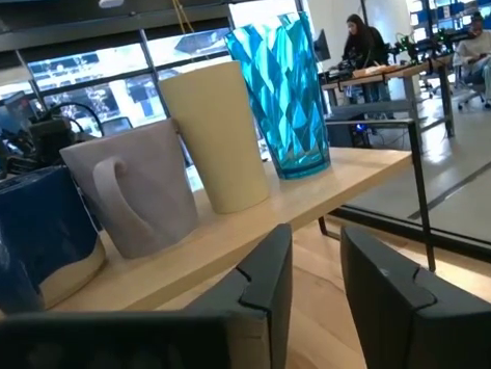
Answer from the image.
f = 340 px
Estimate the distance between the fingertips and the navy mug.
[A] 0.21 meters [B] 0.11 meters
A
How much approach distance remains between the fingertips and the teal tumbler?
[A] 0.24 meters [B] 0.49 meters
A
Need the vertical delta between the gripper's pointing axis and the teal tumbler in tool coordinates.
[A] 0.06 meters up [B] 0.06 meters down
A
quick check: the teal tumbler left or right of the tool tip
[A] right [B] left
B
